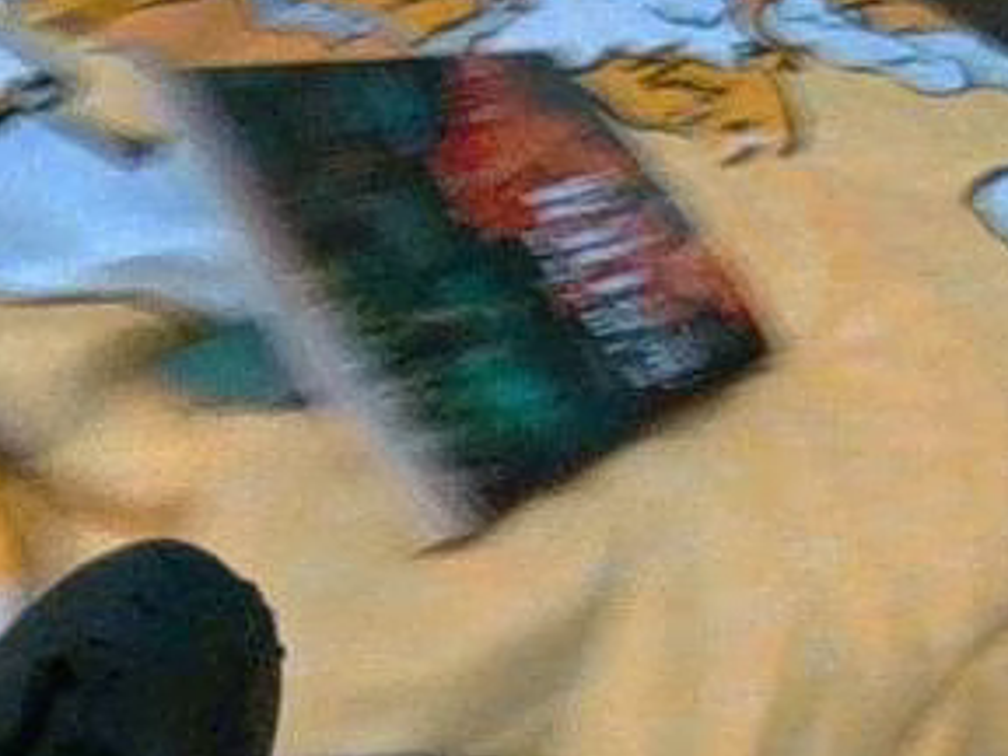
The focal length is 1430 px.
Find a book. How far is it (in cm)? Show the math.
Location: (484, 278)
Edge pixels: (357, 63), (593, 456)
Span in the image = sqrt((593 - 357)**2 + (456 - 63)**2) = 458 px
Physical span ~ 13.2 cm
Distance from the camera = focal length * physical span / span in the image = 1430 * 13.2 / 458 = 41.2 cm
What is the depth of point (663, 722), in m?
0.337
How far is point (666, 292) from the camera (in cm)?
46.3
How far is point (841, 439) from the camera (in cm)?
46.4
